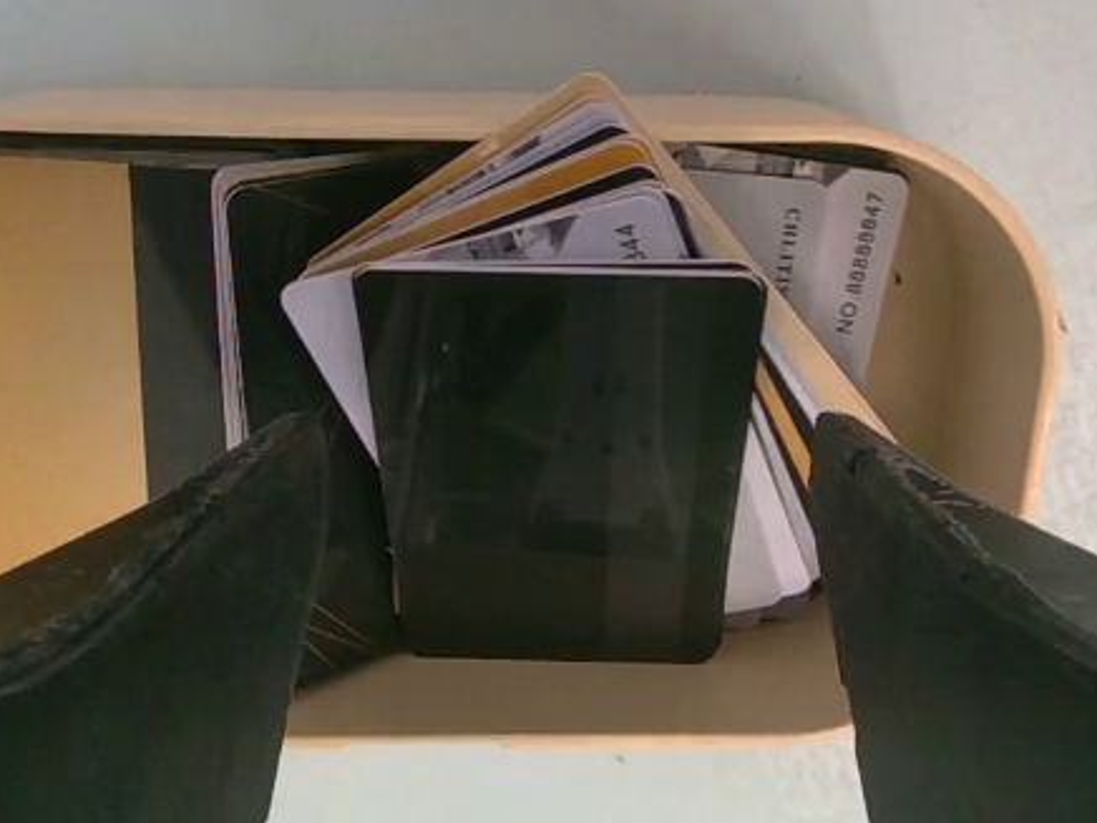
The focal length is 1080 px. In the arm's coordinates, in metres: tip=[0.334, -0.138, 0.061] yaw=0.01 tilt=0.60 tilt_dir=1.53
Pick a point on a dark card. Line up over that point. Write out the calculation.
Dark card: pixel (559, 371)
Spot straight below the gripper: (564, 416)
Offset right in the image: about -0.001 m
Offset up in the image: about 0.007 m
Image right, in the arm's axes = (cos(yaw), sin(yaw)) = (cos(0.01), sin(0.01)) = (1.000, 0.010)
Image up, in the arm's axes = (-sin(yaw), cos(yaw)) = (-0.010, 1.000)
Move = offset right * image right + offset up * image up = -0.001 * (1.000, 0.010) + 0.007 * (-0.010, 1.000) = (-0.001, 0.007) m
Goal = tip + move = (0.334, -0.138) + (-0.001, 0.007) = (0.333, -0.131) m
Length of the move = sqrt((-0.001)^2 + 0.007^2) = 0.007 m
Already lined up (within 0.02 m)? 0.007 < 0.02, so yes
